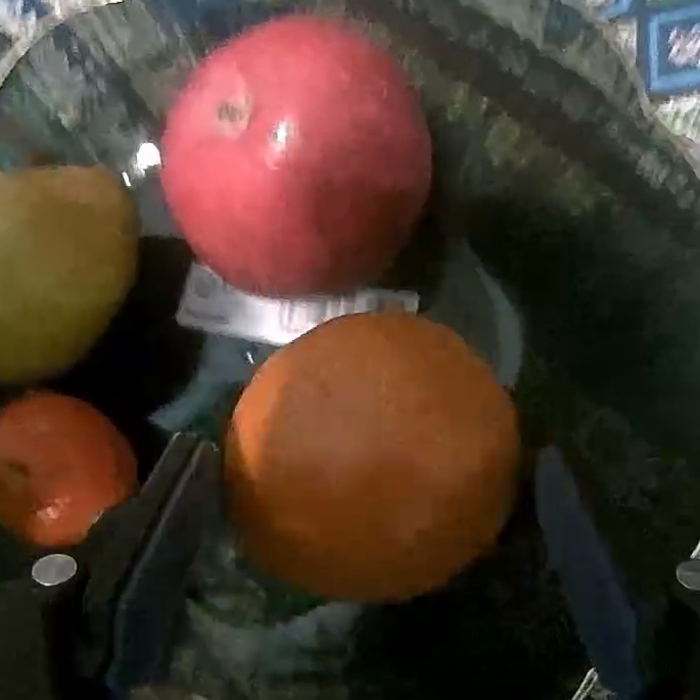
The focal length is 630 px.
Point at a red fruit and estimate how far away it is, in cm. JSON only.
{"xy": [293, 148], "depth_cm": 13.8}
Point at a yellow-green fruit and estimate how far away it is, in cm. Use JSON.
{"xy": [20, 273], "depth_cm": 14.8}
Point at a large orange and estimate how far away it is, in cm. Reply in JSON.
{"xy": [384, 495], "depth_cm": 8.9}
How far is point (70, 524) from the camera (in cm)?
13.9
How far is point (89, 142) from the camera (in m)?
0.221
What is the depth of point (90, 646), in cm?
6.5
